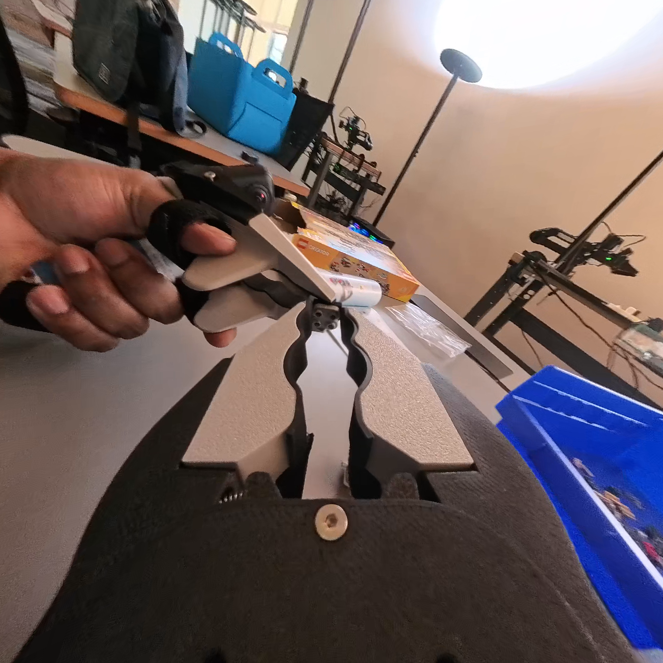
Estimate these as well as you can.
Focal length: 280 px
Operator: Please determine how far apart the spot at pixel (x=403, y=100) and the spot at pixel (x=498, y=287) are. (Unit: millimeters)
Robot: Around 2729mm
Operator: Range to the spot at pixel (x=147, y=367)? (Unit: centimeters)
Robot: Around 20cm
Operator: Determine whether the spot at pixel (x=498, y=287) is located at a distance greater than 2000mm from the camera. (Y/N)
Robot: N
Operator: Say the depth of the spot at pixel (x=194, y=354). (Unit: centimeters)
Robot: Around 23cm
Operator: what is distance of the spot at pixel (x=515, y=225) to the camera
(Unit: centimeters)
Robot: Around 235cm
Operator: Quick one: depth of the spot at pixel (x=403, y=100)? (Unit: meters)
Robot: Around 3.05m
